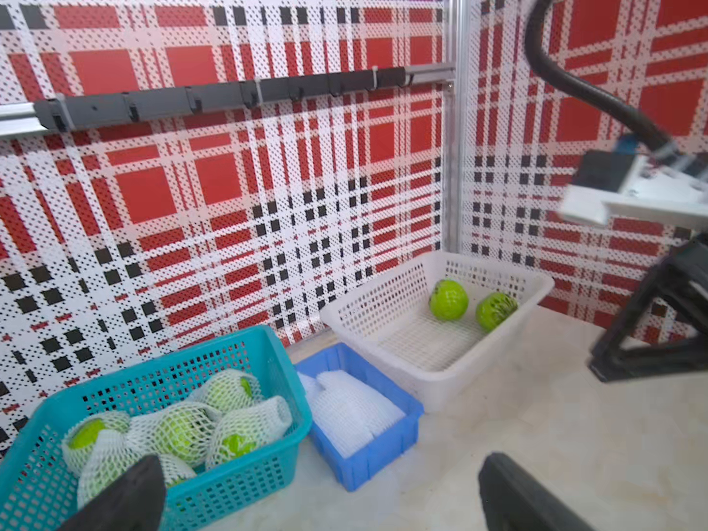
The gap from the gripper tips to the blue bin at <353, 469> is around 13 inches.
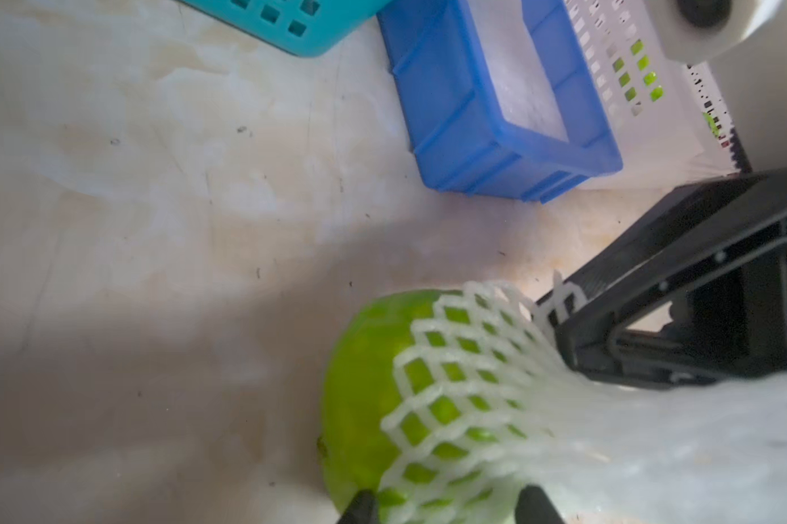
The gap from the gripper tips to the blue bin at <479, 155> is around 6 inches.
